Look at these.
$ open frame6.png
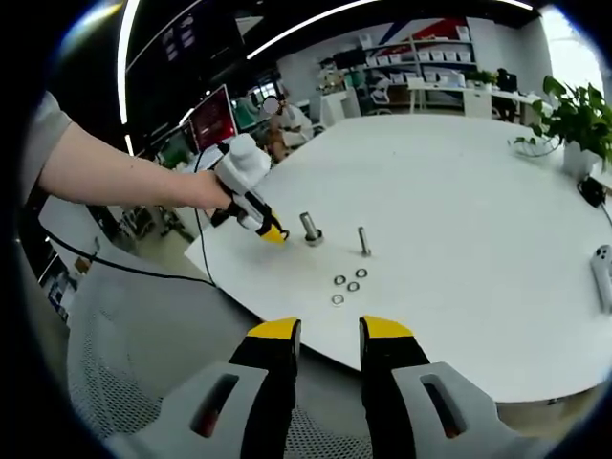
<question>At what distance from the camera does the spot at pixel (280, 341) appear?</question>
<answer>Approx. 7.9 cm.</answer>
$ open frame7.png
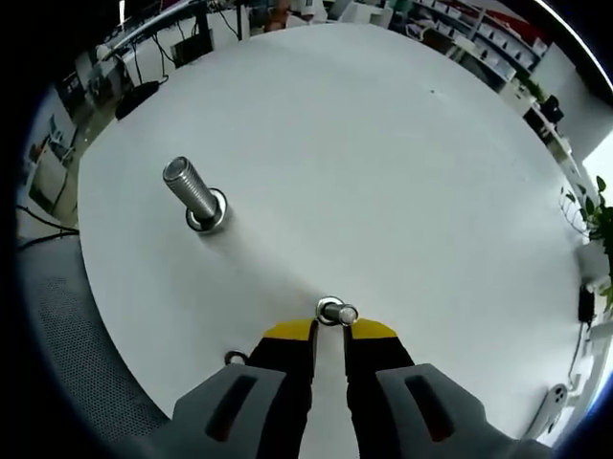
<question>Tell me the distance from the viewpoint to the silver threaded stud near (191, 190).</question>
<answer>Approx. 10.3 cm.</answer>
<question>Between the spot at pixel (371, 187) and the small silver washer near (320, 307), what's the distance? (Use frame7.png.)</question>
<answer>Approx. 11.1 cm.</answer>
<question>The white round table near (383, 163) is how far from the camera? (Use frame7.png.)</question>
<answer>Approx. 18.8 cm.</answer>
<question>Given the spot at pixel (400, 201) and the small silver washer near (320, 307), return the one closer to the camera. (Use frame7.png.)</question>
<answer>The small silver washer near (320, 307).</answer>
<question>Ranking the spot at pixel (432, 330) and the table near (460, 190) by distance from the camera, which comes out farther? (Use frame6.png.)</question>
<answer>The table near (460, 190).</answer>
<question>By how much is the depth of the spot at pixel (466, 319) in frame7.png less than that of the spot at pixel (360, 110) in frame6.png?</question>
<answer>354.4 cm.</answer>
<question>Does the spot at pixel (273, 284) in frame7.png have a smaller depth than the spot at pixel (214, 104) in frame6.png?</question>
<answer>Yes.</answer>
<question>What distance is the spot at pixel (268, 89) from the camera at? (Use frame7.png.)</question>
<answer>Approx. 22.3 cm.</answer>
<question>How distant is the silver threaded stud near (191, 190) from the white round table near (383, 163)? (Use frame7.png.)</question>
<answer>Approx. 17.1 cm.</answer>
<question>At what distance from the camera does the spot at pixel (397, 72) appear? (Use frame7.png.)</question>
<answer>Approx. 29.3 cm.</answer>
